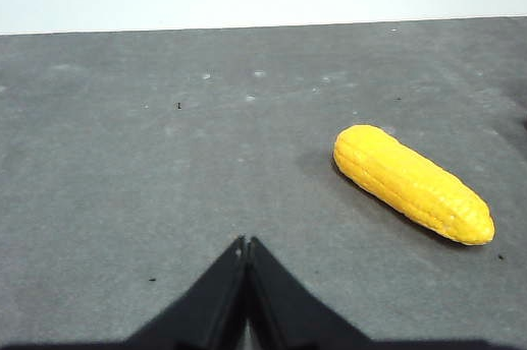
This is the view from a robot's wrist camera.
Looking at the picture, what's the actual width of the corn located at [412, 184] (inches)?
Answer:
Close to 1.7 inches.
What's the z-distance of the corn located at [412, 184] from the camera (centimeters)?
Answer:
Its depth is about 30.9 centimeters.
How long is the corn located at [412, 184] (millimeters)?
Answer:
132 millimeters or so.
